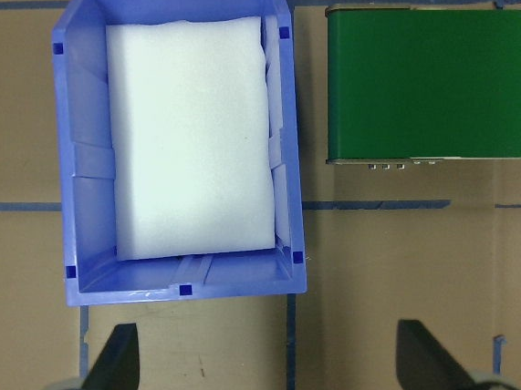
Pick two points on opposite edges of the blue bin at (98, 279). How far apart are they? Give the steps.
Real span: about 20.1 cm
Edge pixels: (58, 141), (296, 127)
Apparent span = sqrt((296 - 58)^2 + (141 - 127)^2) = 238 px
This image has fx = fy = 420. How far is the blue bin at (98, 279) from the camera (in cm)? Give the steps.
Depth = focal length * real span / apparent span = 420 * 20.1 / 238 = 35.5 cm
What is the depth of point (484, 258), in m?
0.486
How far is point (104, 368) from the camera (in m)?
0.114
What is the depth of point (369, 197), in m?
0.489
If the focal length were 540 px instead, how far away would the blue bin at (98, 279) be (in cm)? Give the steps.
Depth = focal length * real span / apparent span = 540 * 20.1 / 238 = 45.6 cm
